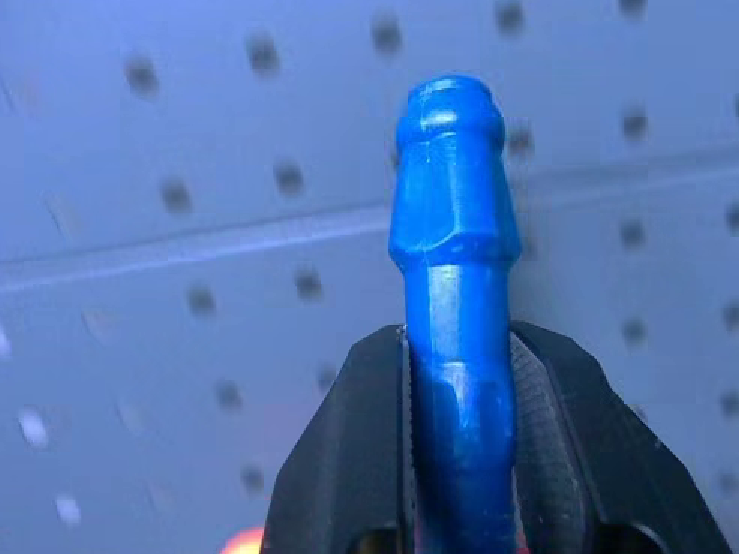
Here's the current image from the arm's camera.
Point column 201, row 536 to point column 724, row 402, how far?
(A) 136 mm
(B) 620 mm
(C) 374 mm
(D) 226 mm
A

Along the viewing direction, how far away is point column 191, row 53?
(A) 124 mm
(B) 267 mm
A

From the camera's point of view, how much farther is point column 224, row 214 than point column 468, row 307?
(A) 46 mm
(B) 28 mm
A

Give me the range from the camera to point column 724, row 402.
(A) 452 mm
(B) 812 mm
(C) 140 mm
(D) 251 mm
C

Determine the distance from point column 150, row 491 to point column 224, row 214.
(A) 74 mm
(B) 39 mm
A

